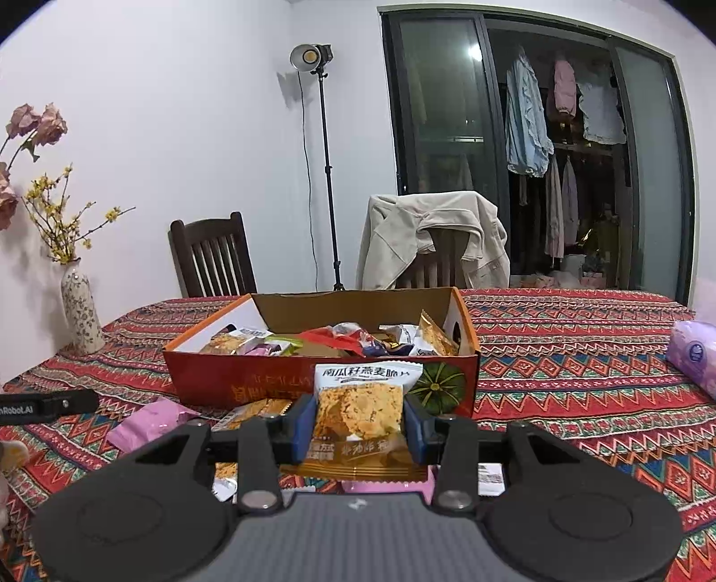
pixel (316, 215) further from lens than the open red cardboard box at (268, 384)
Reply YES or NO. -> YES
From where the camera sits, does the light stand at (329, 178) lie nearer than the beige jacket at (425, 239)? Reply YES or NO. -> NO
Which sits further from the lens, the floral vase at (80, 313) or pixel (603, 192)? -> Pixel (603, 192)
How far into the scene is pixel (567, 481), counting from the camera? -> 5.4 cm
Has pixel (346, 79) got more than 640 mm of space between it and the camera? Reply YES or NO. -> YES
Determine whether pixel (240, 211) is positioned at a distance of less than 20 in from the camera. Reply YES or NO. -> NO
